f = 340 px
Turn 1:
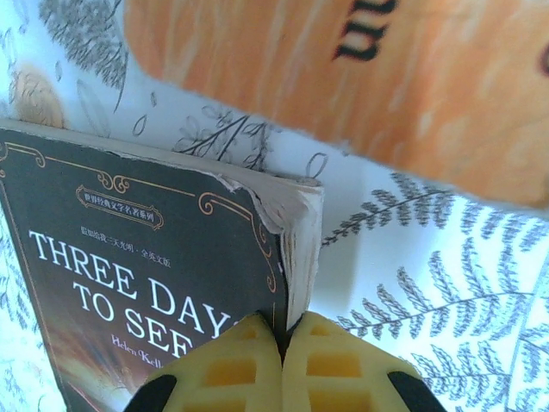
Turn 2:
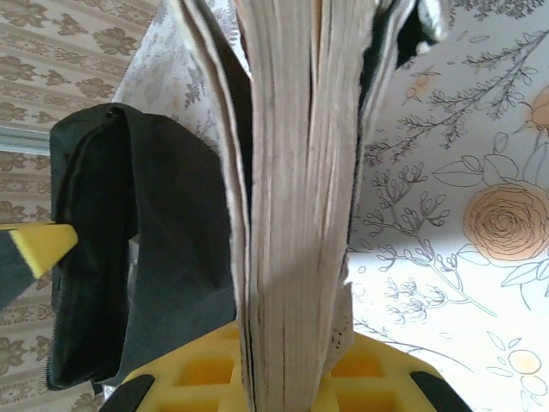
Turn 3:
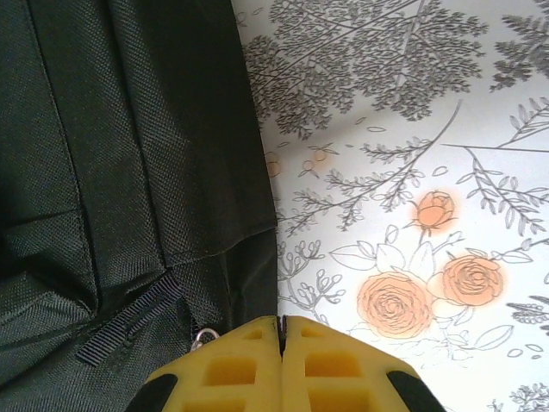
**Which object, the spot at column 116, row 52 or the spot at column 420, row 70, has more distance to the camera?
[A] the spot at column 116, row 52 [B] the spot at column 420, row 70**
B

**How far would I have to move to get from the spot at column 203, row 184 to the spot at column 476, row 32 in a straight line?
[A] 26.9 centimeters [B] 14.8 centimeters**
B

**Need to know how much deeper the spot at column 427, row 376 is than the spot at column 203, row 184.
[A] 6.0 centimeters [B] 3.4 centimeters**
A

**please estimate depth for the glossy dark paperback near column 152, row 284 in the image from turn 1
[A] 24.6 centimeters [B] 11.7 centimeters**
B

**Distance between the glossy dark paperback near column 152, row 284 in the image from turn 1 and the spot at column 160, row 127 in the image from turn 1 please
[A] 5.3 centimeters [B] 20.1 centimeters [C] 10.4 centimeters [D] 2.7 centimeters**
A

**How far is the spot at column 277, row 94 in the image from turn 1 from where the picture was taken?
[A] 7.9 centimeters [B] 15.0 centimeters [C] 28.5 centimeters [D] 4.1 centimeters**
A

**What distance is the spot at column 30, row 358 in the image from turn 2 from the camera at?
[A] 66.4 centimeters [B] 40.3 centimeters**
A

